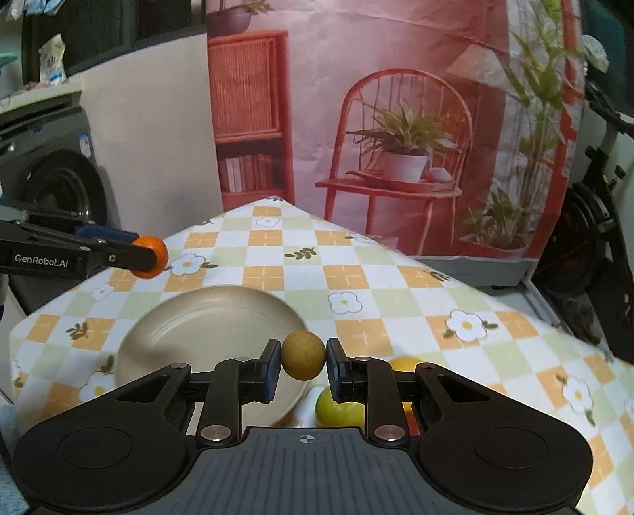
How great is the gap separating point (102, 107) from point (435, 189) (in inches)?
50.92

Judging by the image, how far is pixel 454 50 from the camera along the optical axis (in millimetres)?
544

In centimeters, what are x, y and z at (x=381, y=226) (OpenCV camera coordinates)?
(24.1, -15.7, 88.3)

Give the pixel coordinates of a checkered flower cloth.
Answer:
[357, 277]

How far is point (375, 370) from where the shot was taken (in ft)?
0.30

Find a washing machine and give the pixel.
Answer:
(52, 174)

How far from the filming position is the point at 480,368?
0.27 m

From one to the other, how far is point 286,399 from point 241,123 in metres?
0.69

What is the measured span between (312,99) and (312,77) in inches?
2.37

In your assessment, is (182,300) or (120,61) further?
(120,61)

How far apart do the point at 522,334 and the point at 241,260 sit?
407 mm

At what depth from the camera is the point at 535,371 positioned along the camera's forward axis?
0.817 ft

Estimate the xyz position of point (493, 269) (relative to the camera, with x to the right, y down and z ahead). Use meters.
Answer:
(0.740, -0.027, 0.981)

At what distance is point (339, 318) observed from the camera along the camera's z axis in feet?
1.09

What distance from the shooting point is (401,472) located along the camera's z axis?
0.04m

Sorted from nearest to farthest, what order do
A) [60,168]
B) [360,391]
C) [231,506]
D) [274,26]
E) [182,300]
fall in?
[231,506], [360,391], [182,300], [274,26], [60,168]

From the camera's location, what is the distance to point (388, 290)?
372 millimetres

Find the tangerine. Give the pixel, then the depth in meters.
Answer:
[161,257], 0.211 meters

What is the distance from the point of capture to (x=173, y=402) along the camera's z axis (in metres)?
0.07

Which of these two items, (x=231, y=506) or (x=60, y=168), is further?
(x=60, y=168)

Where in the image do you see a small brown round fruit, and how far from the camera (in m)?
(303, 355), 0.130 m
